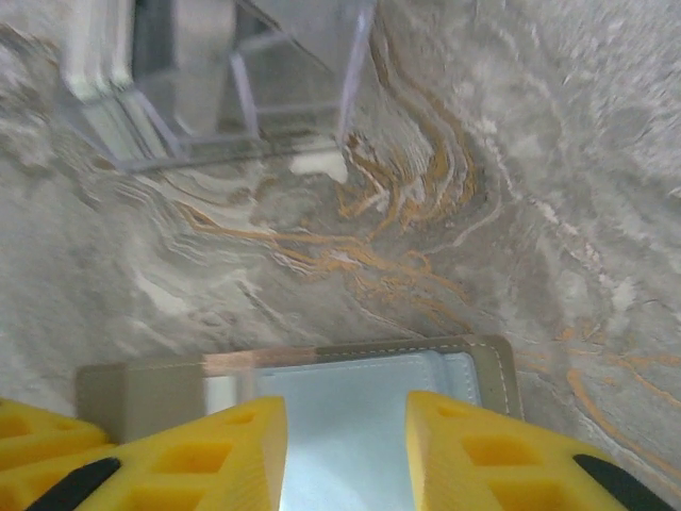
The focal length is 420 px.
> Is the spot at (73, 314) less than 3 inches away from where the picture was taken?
Nope
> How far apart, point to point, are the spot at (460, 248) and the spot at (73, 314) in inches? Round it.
Around 6 inches
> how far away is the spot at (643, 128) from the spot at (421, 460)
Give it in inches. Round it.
Around 5 inches
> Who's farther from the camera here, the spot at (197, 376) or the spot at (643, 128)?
The spot at (197, 376)
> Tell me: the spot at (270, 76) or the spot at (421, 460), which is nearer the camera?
The spot at (421, 460)
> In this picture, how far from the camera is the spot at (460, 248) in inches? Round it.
Around 5 inches
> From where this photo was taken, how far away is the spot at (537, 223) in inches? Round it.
Around 5 inches
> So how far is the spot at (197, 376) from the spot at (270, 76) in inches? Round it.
Around 4 inches
